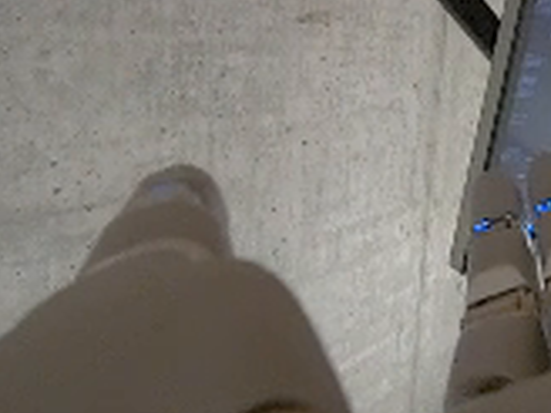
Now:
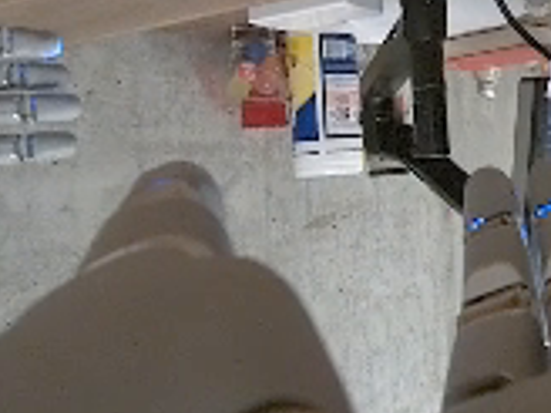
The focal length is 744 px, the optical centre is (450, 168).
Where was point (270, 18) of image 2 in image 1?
out of view
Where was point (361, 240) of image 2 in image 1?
[352, 43]
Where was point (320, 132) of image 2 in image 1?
out of view
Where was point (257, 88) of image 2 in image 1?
out of view
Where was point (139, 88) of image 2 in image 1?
out of view
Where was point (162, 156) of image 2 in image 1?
out of view
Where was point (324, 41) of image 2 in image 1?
out of view
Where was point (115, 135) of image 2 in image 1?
out of view
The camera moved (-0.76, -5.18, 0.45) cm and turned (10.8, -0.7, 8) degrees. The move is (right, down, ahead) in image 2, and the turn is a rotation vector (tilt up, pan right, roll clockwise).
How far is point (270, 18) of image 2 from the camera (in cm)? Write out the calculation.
In image 1: out of view, so can't triangulate
Depth: about 81.9 cm
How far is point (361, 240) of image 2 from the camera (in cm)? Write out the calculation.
In image 1: (352, 43)
Lens distortion: small, but non-square pixels can throw off triangulation
Depth: about 153.4 cm
